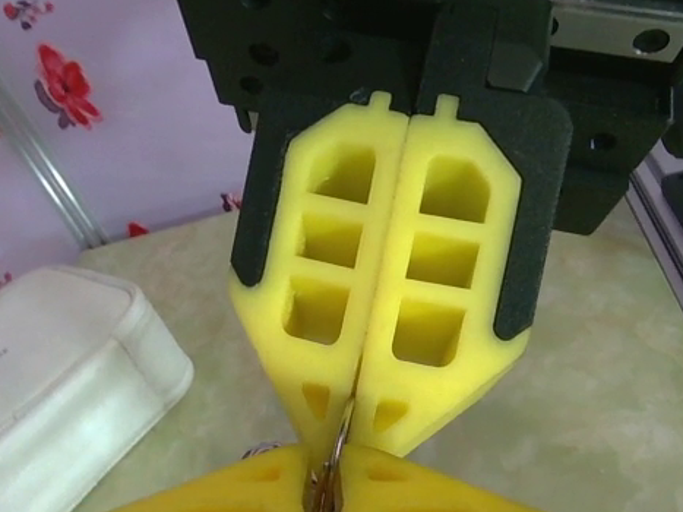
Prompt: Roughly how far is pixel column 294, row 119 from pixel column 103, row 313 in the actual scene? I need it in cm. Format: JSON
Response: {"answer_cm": 41}

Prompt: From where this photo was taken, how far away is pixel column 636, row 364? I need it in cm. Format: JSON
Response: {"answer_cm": 36}

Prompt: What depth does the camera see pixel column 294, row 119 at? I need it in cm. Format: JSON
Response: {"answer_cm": 10}

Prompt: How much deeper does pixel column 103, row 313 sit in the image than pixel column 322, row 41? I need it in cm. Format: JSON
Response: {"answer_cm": 34}

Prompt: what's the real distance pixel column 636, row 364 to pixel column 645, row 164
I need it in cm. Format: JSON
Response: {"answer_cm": 24}

